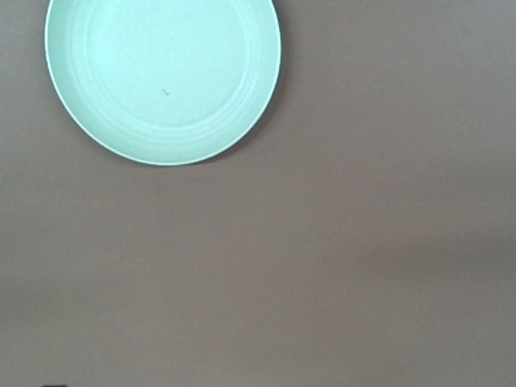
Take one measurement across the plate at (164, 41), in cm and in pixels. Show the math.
Physical span ≈ 22.6 cm
Opposite edges: (45, 43), (279, 43)
Span in the image = 279 − 45 = 234 px
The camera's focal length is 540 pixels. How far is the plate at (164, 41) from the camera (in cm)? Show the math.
Depth = focal length × physical span ÷ span in the image = 540 × 22.6 ÷ 234 = 52.2 cm
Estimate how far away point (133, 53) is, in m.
0.539
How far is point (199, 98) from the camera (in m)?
0.549
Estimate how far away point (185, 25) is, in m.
0.533
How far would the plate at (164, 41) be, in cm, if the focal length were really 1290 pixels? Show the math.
Depth = focal length × physical span ÷ span in the image = 1290 × 22.6 ÷ 234 = 124.6 cm
